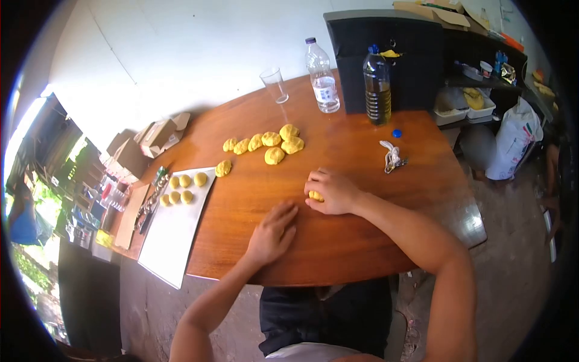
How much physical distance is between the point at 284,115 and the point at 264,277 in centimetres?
61.8

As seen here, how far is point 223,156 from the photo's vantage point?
2.307ft

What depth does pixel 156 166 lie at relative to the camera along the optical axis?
93.5cm

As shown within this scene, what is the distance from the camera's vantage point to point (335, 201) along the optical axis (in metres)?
0.379

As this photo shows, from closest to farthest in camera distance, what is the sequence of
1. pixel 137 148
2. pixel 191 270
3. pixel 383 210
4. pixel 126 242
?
1. pixel 383 210
2. pixel 191 270
3. pixel 126 242
4. pixel 137 148

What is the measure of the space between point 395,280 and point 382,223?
28.8 cm

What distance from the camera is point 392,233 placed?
0.315 metres

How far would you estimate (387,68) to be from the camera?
373mm

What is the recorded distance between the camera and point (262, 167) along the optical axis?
0.570 metres

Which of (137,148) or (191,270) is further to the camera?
(137,148)

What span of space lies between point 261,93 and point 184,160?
51.9 centimetres

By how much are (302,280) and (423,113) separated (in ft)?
2.115

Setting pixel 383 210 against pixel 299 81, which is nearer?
pixel 383 210

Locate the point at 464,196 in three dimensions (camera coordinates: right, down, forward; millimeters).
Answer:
(442, 42, 308)

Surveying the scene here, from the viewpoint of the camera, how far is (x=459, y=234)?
23.9 centimetres

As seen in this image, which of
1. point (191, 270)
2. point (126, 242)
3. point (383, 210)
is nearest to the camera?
point (383, 210)

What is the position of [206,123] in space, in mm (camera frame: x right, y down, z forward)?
(-459, -308, 922)

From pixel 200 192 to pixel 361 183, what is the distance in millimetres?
521

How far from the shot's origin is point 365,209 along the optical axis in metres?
0.353

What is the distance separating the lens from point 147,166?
3.136 feet

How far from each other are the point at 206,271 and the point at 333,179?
0.410 meters

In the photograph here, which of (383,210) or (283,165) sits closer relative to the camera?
(383,210)

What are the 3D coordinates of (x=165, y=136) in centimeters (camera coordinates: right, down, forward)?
(-67.6, -23.5, 83.6)
